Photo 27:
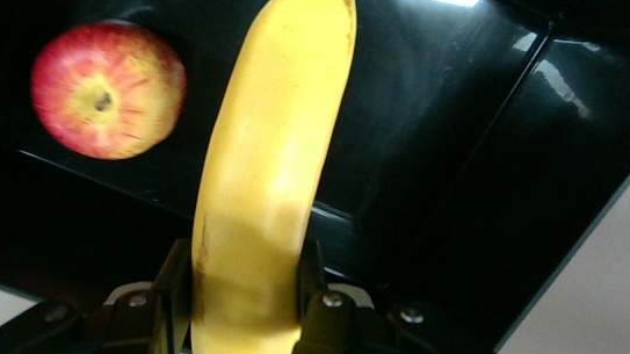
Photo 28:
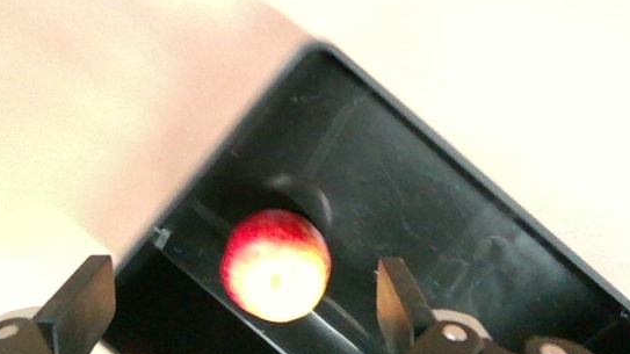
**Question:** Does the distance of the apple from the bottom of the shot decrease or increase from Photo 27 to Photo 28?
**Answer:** decrease

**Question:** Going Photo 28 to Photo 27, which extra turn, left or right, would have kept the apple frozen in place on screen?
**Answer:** left

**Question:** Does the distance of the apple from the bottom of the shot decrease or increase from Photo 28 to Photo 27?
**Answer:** increase

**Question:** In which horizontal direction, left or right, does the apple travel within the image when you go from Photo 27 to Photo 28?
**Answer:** right

